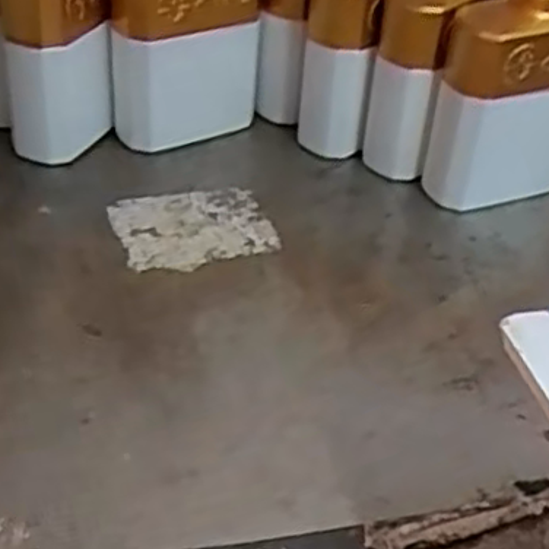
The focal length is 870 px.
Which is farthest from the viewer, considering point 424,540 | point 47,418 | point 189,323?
point 189,323

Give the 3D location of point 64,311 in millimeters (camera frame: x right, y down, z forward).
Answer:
(-130, 23, 539)

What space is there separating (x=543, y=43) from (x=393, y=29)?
9.9 centimetres

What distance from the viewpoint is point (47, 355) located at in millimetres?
505

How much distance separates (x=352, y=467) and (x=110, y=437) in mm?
128

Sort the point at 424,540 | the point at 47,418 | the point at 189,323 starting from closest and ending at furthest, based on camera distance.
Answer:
the point at 424,540 < the point at 47,418 < the point at 189,323

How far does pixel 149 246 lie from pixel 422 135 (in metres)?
0.208

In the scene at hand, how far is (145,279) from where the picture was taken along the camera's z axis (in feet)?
1.850

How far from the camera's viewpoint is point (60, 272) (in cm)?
56.7

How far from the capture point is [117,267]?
0.566 metres

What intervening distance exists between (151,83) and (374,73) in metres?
0.168

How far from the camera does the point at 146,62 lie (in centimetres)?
64.8

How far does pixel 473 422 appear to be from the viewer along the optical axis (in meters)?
0.476

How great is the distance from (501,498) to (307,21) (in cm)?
38.6

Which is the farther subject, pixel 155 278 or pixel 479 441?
pixel 155 278

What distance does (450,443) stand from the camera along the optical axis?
46.3 centimetres

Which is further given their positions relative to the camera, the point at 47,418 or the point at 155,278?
the point at 155,278

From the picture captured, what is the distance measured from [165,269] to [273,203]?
10.3 cm

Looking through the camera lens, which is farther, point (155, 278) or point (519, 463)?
point (155, 278)

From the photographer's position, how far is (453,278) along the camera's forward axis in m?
0.571

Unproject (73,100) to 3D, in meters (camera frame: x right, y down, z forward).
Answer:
(-0.157, -0.136, 0.684)

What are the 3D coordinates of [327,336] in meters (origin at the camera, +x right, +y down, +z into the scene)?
(0.032, 0.038, 0.532)

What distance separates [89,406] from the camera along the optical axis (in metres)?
0.471
